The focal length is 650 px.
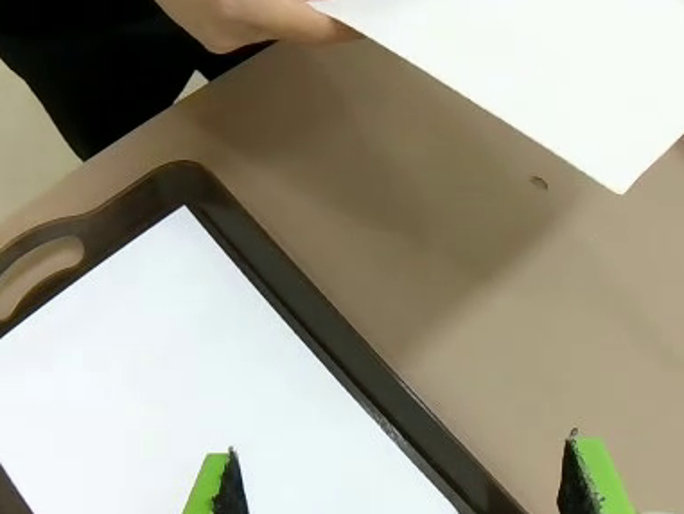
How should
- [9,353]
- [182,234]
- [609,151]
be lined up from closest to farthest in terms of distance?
1. [609,151]
2. [9,353]
3. [182,234]

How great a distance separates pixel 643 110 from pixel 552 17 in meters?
0.07

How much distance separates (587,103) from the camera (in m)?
0.32

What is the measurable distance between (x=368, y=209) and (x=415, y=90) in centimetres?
12.7

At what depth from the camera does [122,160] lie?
471 millimetres

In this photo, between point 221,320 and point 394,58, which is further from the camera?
point 394,58

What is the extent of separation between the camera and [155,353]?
420 mm

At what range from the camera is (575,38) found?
332 mm

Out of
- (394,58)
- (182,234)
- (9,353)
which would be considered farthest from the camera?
(394,58)

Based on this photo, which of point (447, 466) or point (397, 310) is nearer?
point (447, 466)

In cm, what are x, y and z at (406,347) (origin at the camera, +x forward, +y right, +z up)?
(45.2, 4.5, -6.4)

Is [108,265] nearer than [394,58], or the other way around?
[108,265]

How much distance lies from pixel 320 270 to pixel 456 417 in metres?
0.14

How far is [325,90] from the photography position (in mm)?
527

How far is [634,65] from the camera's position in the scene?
0.33m

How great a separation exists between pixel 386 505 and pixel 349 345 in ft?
0.36

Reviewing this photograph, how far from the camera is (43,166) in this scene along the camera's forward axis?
1410 mm

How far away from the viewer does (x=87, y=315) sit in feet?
1.38

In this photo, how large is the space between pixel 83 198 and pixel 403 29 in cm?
26.6

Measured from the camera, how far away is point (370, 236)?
48.1cm

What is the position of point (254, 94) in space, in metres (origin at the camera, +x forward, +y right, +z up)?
(0.514, -0.072, 0.133)

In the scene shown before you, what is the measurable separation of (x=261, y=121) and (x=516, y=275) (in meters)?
0.23

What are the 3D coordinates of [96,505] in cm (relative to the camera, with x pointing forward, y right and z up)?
(37.4, -16.0, -15.7)
